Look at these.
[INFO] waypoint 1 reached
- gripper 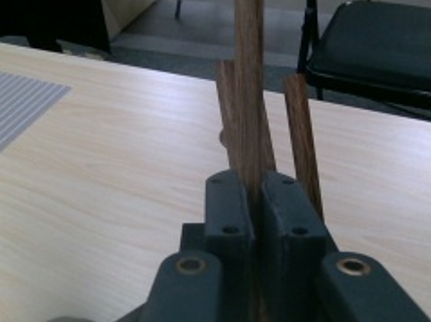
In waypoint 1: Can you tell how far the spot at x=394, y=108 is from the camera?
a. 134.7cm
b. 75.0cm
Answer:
a. 134.7cm
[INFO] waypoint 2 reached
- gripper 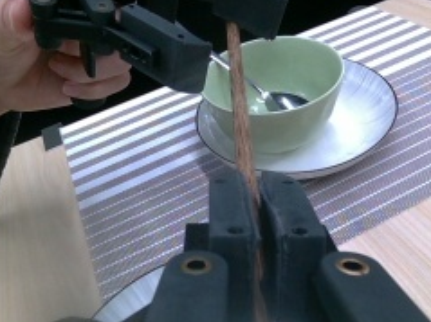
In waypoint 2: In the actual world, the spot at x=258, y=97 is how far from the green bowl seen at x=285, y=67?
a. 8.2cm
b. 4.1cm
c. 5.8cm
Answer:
b. 4.1cm
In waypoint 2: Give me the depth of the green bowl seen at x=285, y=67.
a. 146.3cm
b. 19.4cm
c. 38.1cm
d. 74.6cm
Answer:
c. 38.1cm
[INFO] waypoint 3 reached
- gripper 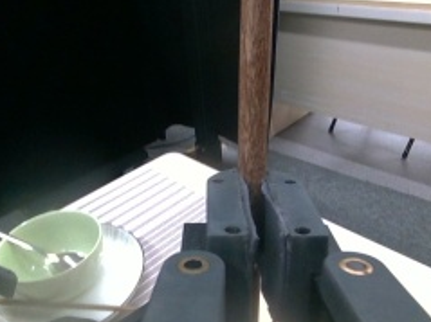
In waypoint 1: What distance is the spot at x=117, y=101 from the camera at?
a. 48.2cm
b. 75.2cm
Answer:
a. 48.2cm
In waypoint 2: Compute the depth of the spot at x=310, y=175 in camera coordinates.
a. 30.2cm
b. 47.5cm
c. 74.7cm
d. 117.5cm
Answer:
a. 30.2cm
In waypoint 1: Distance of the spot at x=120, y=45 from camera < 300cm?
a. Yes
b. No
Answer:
a. Yes
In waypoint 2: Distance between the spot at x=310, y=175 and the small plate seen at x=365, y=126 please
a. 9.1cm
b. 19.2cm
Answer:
a. 9.1cm
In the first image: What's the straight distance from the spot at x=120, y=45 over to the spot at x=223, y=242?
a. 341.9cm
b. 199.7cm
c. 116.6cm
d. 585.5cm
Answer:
b. 199.7cm
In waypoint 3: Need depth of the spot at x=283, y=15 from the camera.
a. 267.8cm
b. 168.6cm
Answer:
b. 168.6cm
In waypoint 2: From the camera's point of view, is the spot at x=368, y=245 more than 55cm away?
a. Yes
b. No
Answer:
b. No
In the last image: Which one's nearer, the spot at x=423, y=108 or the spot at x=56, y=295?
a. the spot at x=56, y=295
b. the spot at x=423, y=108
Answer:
a. the spot at x=56, y=295
